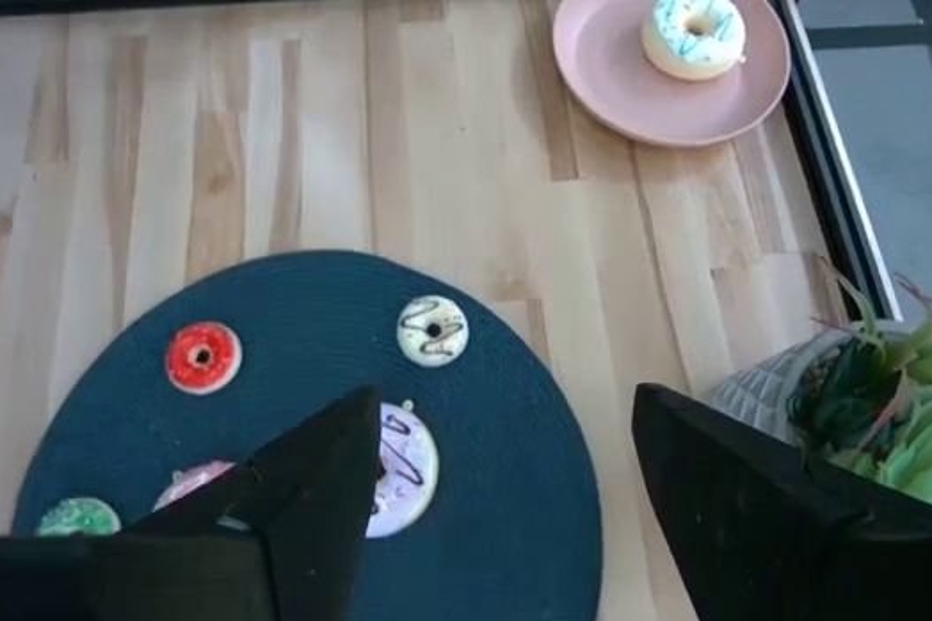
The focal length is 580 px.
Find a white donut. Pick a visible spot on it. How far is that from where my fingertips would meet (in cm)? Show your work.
Where the fingertips would meet: pixel (520, 416), depth ≈ 10.9 cm
White donut: pixel (434, 322), depth ≈ 40.4 cm
Ahead = object depth − fingertip depth = 40.4 − 10.9 = 29.5 cm
Right of the fingertips ≈ -3.1 cm
Down from the fingertips ≈ -1.5 cm
Straight-line distance = √(ahead² + right² + down²) = √(29.5² + (-3.1)² + (-1.5)²) = 29.7 cm
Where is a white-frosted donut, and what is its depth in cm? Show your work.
Location: (409, 459)
Edge pixels: (399, 531), (412, 416)
Apparent size = √((412 − 399)² + (531 − 416)²) = 116 px
True size ≈ 7.0 cm
Distance from the camera = focal length × true size ÷ apparent size = 580 × 7.0 ÷ 116 = 35.0 cm
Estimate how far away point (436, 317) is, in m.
0.402
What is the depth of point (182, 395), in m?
0.395
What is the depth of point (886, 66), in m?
1.566
